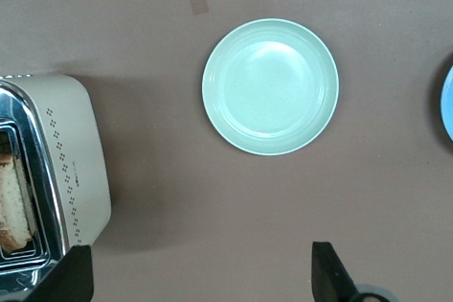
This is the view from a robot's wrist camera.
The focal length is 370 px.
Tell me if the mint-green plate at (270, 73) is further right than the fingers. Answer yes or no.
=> yes
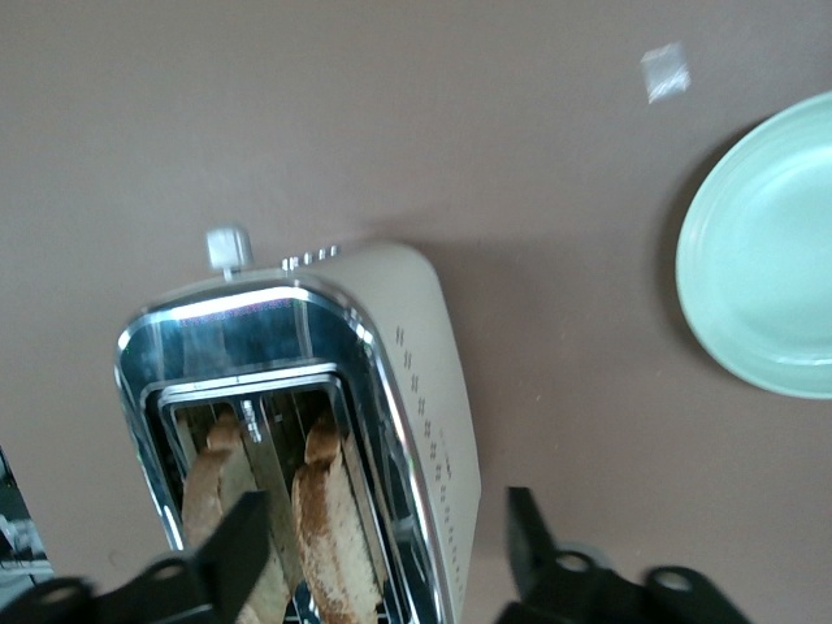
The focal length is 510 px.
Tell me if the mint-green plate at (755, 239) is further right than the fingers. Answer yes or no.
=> yes
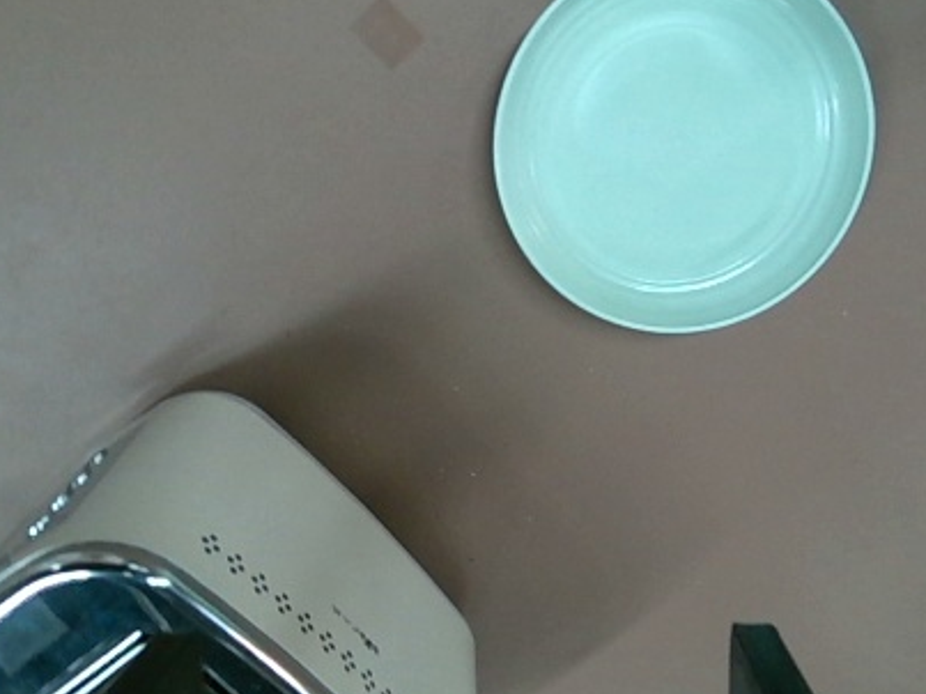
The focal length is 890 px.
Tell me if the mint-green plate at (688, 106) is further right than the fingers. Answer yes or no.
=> yes
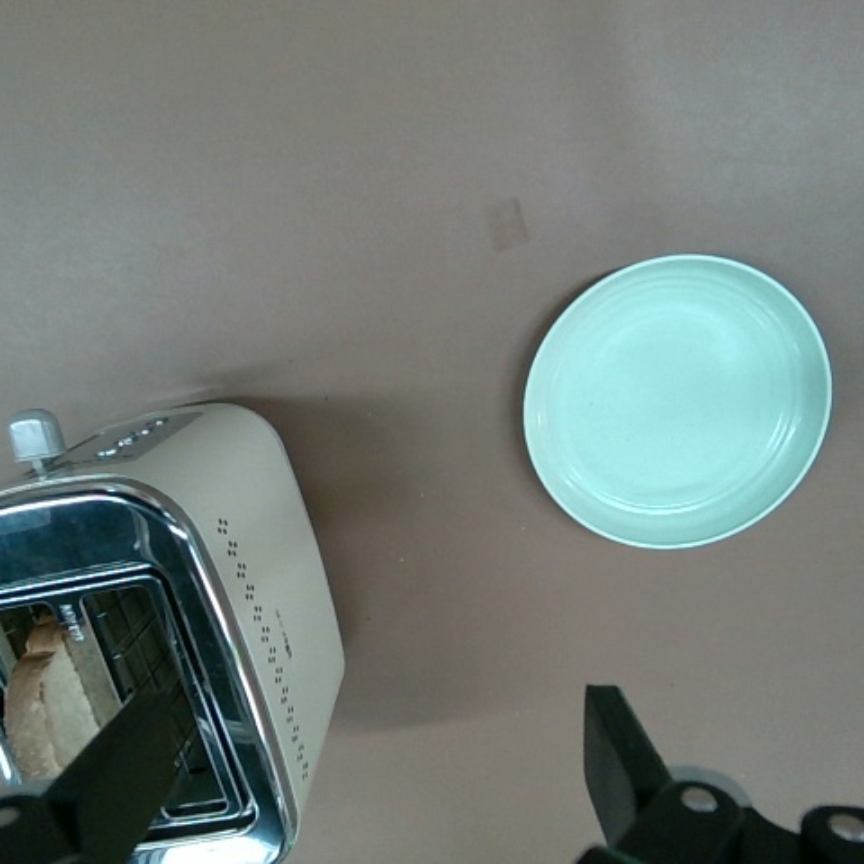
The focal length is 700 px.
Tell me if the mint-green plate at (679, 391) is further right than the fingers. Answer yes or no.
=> yes
